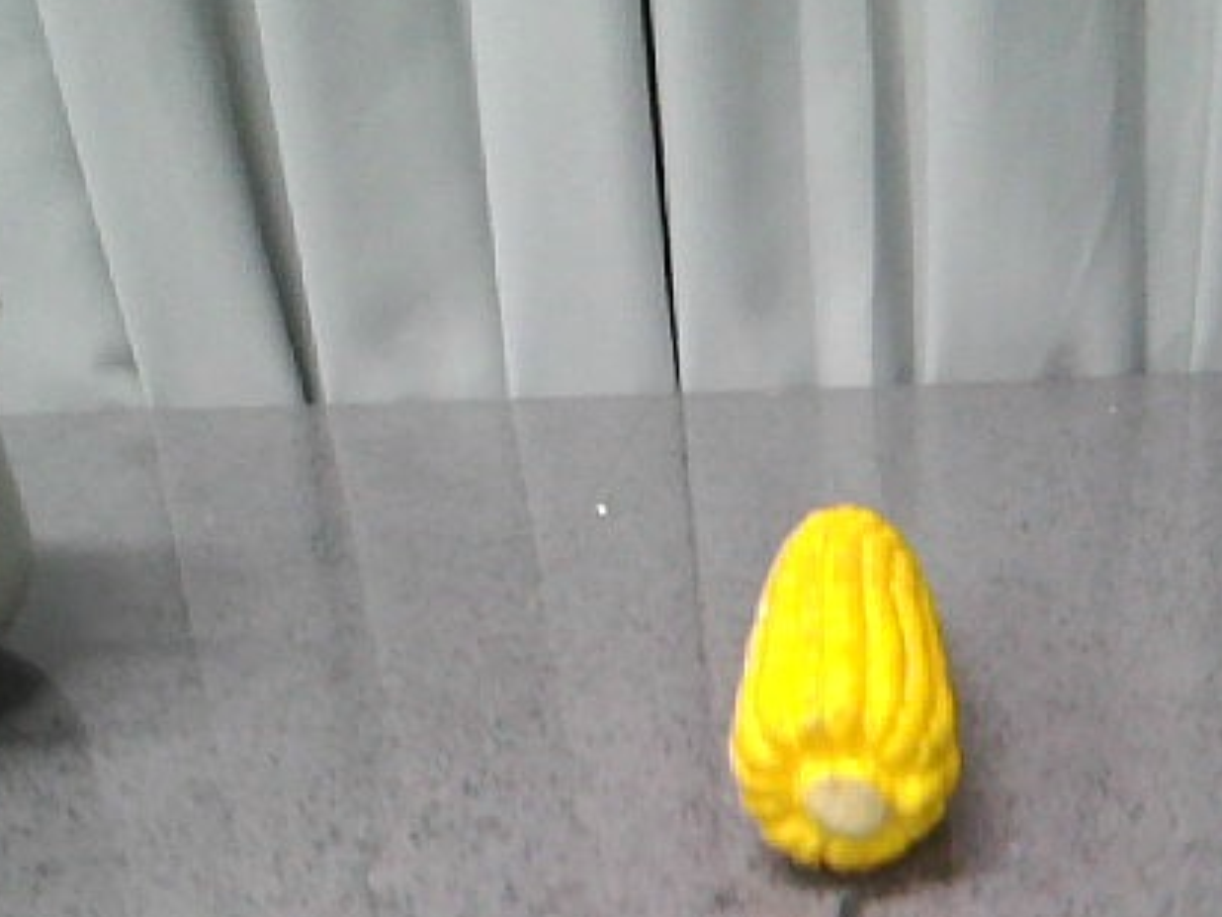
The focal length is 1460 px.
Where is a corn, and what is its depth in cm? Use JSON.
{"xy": [846, 752], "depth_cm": 30.7}
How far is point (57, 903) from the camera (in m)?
0.335
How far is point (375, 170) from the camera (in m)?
0.729
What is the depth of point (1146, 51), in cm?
69.4
